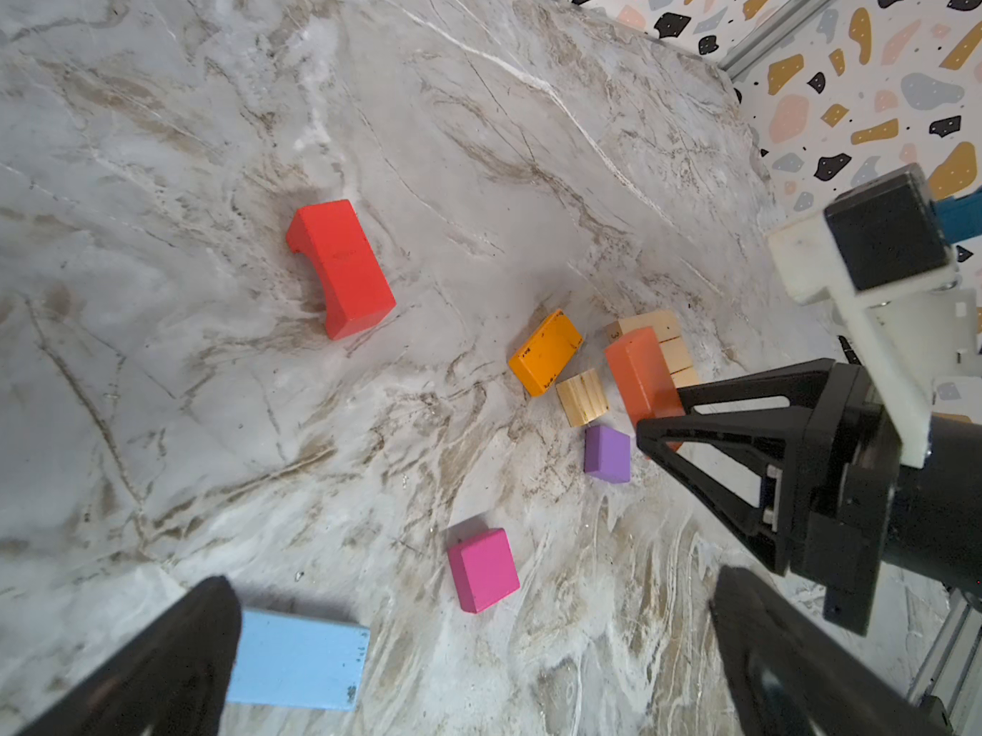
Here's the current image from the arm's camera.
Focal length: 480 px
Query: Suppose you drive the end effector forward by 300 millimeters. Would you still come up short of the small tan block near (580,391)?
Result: no
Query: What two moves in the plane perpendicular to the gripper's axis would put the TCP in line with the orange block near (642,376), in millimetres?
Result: 86 to the right; 47 down
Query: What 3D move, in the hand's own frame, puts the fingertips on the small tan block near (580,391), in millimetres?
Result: 71 to the right; 98 down; 215 forward
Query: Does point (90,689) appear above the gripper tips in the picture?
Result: no
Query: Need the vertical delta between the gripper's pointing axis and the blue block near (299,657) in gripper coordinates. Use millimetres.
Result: 114 down
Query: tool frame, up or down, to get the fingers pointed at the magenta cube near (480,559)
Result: down
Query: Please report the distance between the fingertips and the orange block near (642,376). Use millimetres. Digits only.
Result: 180
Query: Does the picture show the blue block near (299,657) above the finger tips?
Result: no
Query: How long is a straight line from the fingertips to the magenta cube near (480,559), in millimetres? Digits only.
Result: 172
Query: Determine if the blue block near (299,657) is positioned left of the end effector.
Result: yes
